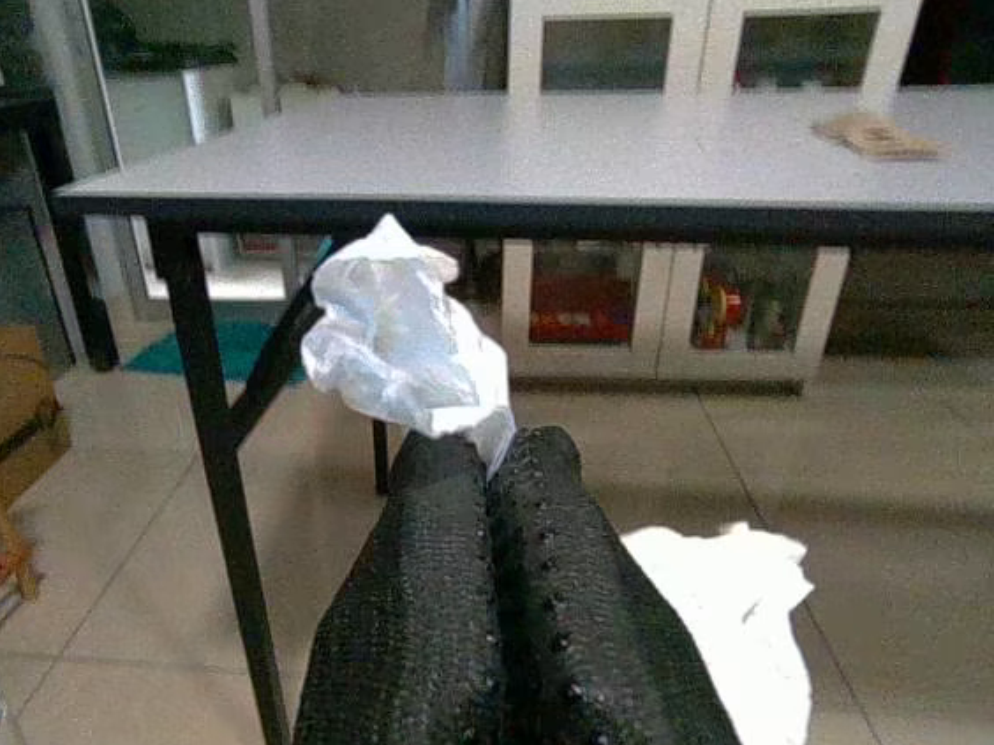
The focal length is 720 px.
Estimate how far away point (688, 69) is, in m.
1.314
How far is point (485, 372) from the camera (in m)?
0.092
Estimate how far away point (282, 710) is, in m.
0.824
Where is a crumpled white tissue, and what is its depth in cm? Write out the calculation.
Location: (395, 346)
Opposite edges: (313, 284), (509, 377)
Apparent size = √((509 - 313)² + (377 - 284)²) = 217 px
Real size ≈ 3.0 cm
Depth = focal length × real size / apparent size = 720 × 3.0 / 217 = 10.0 cm
